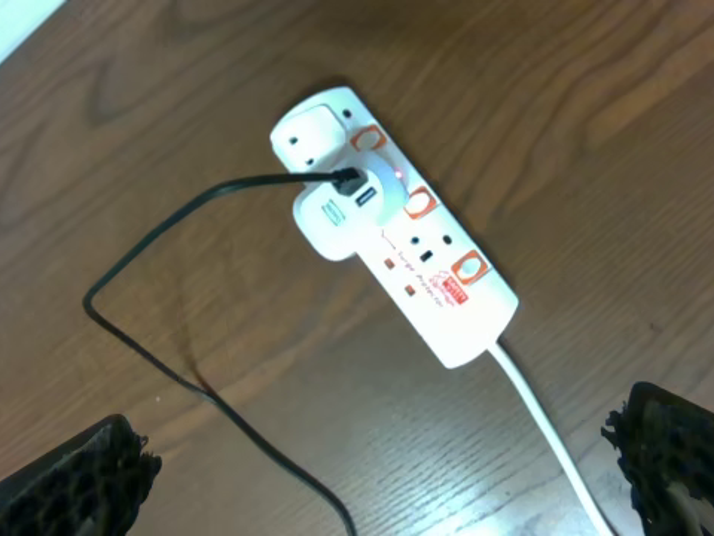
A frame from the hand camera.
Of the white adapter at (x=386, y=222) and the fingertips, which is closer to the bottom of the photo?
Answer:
the fingertips
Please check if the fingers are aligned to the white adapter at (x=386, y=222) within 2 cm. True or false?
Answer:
false
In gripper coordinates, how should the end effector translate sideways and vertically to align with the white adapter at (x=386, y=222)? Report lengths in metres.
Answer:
right: 0.013, then down: 0.029
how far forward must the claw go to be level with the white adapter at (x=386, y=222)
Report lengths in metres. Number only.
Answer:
0.212
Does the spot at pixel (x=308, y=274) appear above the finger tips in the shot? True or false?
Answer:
true
